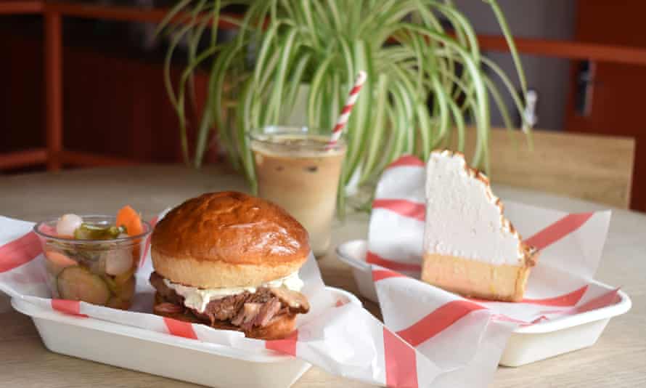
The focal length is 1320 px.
Between the sandwich at 231,265 and the paper straw at 347,109, what's closest to the camera?

The sandwich.

Estimate depth: the pickled cucumber slice at 82,285. Use meters.

0.975 meters.

To grasp the clear plastic cup at 300,175, what opening width is needed? Use meters.

0.091 meters.

Before I do anything, I need to know how wide the sandwich at 231,265 is. Use meters.

0.121 meters.

Planning a pinch grasp on the paper straw at 347,109: how wide is it? Use meters.

0.008 meters.

Of the sliced salt beef at 237,304 and the clear plastic cup at 300,175, which has the smaller depth?

The sliced salt beef.

Work out how long the sliced salt beef at 237,304 is. Use meters.

0.108 meters.

What's the length of the vector from the paper straw at 347,109 to the pickled cucumber slice at 82,285? Use meters.

0.346 meters.

